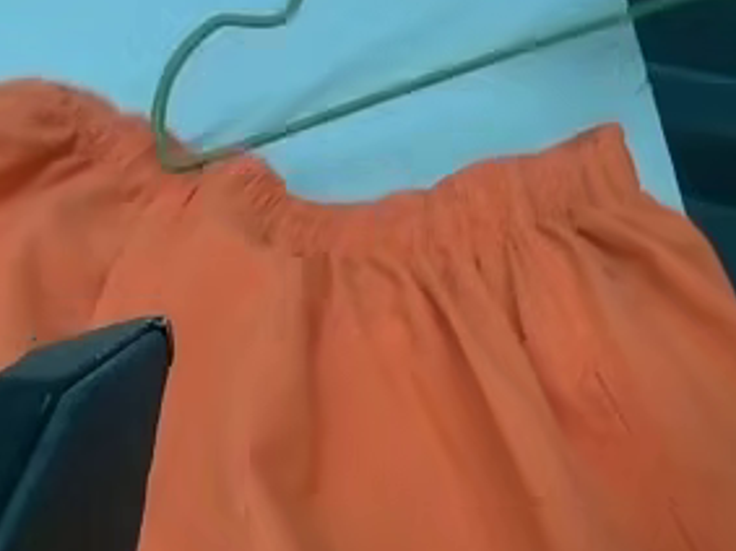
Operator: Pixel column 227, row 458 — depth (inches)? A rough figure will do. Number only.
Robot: 10
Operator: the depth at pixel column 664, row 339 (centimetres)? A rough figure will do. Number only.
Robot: 29
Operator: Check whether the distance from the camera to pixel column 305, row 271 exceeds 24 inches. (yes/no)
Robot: no
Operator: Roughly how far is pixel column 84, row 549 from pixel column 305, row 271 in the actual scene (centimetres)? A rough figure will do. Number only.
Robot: 24
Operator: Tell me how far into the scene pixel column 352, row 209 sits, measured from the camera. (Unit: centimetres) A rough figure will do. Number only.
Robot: 35
